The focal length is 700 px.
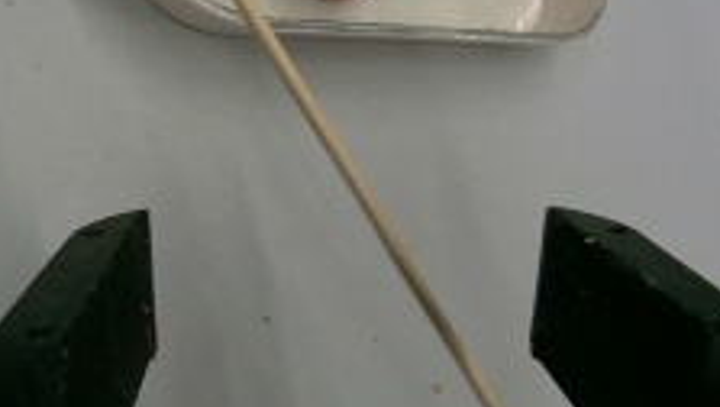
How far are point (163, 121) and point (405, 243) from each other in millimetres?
65

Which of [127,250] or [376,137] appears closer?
[127,250]

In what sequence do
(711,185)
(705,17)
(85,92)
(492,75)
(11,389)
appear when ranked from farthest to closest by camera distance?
1. (705,17)
2. (711,185)
3. (492,75)
4. (85,92)
5. (11,389)

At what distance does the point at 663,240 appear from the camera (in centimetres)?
23.3

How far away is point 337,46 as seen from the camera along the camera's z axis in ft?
0.572

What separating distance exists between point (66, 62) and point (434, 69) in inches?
3.85

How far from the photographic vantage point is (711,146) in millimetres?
263

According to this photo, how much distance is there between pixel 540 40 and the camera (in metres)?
0.190

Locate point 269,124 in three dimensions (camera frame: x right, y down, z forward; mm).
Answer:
(-21, -18, 157)

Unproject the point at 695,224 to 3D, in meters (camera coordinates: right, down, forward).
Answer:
(0.111, 0.007, 0.245)

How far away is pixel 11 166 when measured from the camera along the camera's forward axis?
122 millimetres

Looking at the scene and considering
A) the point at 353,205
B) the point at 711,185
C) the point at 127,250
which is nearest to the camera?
the point at 127,250

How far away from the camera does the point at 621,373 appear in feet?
0.271

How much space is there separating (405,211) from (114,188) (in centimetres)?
7.2

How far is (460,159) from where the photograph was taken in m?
0.189

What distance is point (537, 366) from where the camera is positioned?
18.6 cm

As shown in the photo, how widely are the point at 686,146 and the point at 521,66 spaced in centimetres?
7.8

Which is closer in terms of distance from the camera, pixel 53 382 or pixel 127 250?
pixel 53 382

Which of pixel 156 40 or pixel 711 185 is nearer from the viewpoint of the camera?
pixel 156 40

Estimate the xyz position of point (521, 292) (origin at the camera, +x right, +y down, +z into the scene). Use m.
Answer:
(0.042, 0.023, 0.190)

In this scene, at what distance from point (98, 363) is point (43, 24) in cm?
8.7

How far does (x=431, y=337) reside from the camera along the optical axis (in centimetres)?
16.8
